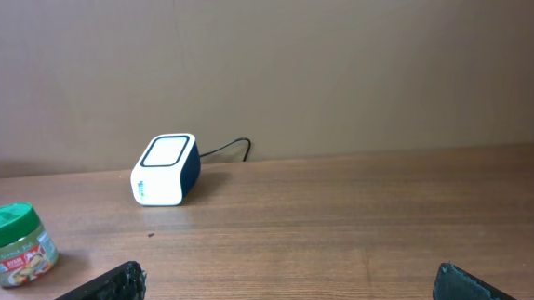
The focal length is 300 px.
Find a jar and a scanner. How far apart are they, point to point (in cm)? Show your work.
Jar: pixel (21, 246), depth ≈ 35.1 cm
Scanner: pixel (166, 171), depth ≈ 49.0 cm
Difference across the image ≈ 14.3 cm
Depth difference = 49.0 - 35.1 = 13.9 cm
Distance = sqrt(difference across the image^2 + depth difference^2) = sqrt(14.3^2 + 13.9^2) = 19.9 cm
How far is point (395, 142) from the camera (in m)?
0.62
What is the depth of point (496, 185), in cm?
48.1
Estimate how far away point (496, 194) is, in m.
0.46
